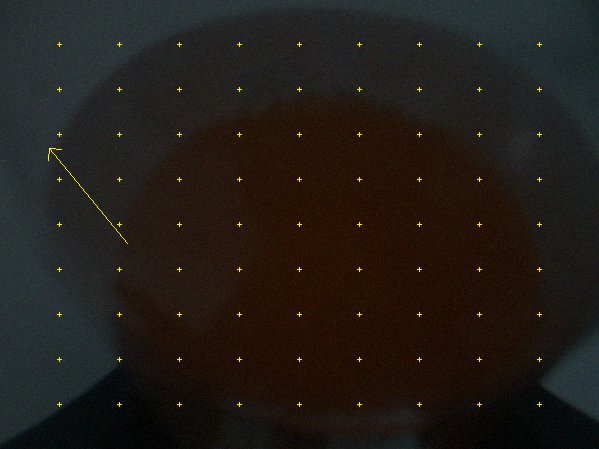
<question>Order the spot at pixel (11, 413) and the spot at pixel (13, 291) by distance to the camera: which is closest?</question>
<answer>The spot at pixel (11, 413)</answer>
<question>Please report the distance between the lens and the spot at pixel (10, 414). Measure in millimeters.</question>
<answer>Around 188 mm</answer>
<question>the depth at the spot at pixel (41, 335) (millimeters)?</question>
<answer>Around 210 mm</answer>
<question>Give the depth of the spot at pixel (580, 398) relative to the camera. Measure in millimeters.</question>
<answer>Around 190 mm</answer>
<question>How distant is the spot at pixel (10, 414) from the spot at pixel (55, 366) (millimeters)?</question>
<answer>Around 23 mm</answer>
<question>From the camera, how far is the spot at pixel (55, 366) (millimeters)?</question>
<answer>Around 200 mm</answer>
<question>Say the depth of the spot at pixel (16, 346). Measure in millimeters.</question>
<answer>Around 207 mm</answer>
